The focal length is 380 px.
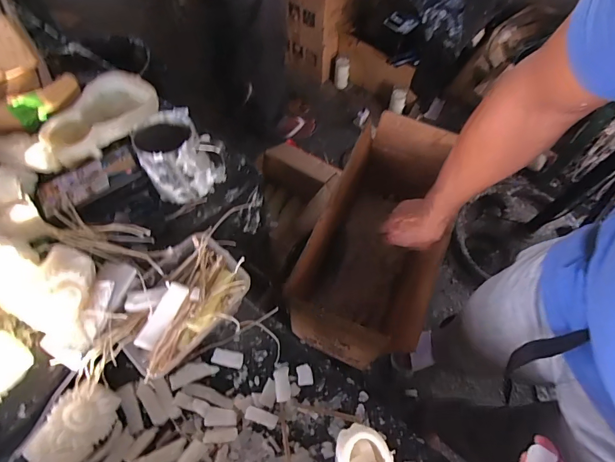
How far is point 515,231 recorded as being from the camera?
1239 mm

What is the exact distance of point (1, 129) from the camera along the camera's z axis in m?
0.597

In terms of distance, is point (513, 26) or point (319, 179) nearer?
point (319, 179)

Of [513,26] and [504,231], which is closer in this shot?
[504,231]

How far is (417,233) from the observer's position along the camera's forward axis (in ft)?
2.053

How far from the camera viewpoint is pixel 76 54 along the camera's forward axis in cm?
73.7

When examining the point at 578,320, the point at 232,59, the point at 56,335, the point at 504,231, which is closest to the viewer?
the point at 578,320

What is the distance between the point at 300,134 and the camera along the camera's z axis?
1509 millimetres

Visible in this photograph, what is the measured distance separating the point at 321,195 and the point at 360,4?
95.9 cm

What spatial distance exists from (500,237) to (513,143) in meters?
0.920

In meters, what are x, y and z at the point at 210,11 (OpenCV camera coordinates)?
(-0.332, -0.755, 1.302)

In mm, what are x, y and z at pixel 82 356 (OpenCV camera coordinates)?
(-265, 148, 447)

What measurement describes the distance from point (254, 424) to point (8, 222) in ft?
1.412

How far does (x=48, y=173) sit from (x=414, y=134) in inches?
26.78

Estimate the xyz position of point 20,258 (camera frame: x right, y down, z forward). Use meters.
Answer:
(-0.366, 0.036, 0.483)

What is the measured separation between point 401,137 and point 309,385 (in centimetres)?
56.3

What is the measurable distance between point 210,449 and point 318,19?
1500 mm

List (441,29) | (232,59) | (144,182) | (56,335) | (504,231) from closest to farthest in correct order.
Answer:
1. (56,335)
2. (144,182)
3. (441,29)
4. (504,231)
5. (232,59)

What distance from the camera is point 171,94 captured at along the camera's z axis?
1.377 metres

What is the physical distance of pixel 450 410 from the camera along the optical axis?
103.2 centimetres

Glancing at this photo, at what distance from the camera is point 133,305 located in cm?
47.8

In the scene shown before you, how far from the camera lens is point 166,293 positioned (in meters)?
0.476

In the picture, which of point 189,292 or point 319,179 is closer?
point 189,292
